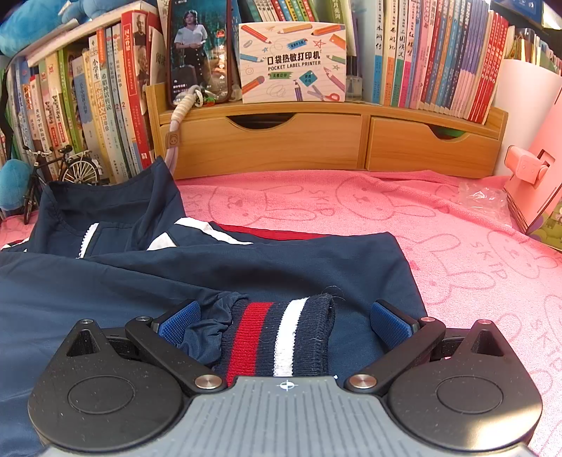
| spatial distance the spot at pixel (126,164) to the towel at (457,246) | 39.3 cm |
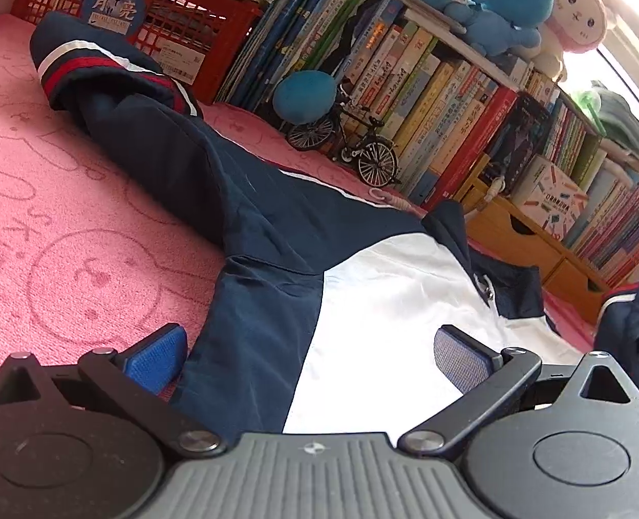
| spatial distance the red crate at (154,10) to the toy bicycle at (355,141) | 31.3 cm |
